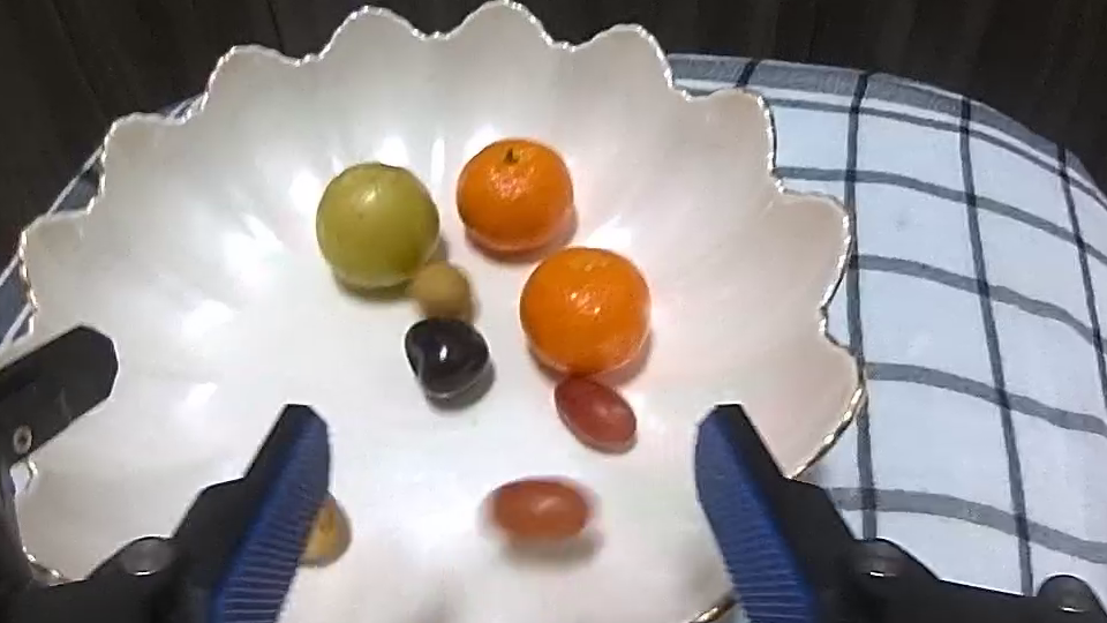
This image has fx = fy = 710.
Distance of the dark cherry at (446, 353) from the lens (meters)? about 0.232 m
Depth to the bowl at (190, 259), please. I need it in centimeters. about 27.8 cm
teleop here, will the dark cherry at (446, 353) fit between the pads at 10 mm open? no
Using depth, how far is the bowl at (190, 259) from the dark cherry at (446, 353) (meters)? about 0.125 m
